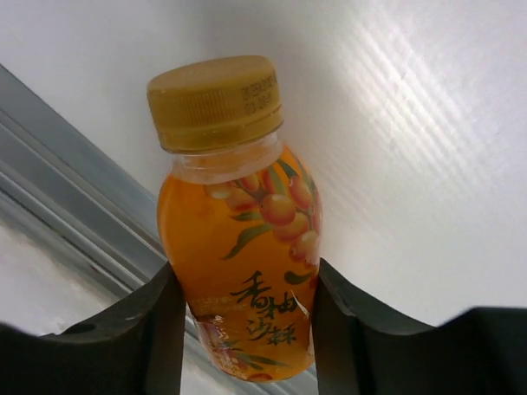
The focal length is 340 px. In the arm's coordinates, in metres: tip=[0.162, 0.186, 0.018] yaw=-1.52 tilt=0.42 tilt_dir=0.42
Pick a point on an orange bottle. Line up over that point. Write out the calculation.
Orange bottle: pixel (233, 217)
Spot straight below the gripper: (249, 263)
Offset right in the image ≈ 0.001 m
Offset up in the image ≈ 0.040 m
Image right, in the arm's axes = (cos(yaw), sin(yaw)) = (cos(-1.52), sin(-1.52)) = (0.051, -0.999)
Image up, in the arm's axes = (-sin(yaw), cos(yaw)) = (0.999, 0.051)
Move = offset right · image right + offset up · image up = 0.001 · (0.051, -0.999) + 0.040 · (0.999, 0.051) = (0.040, 0.001) m
New position = tip + move = (0.162, 0.186) + (0.040, 0.001) = (0.202, 0.187) m
Length of the move = √(0.040² + 0.001²) = 0.040 m
Already lined up (within 0.02 m)? 0.040 ≥ 0.02, so no
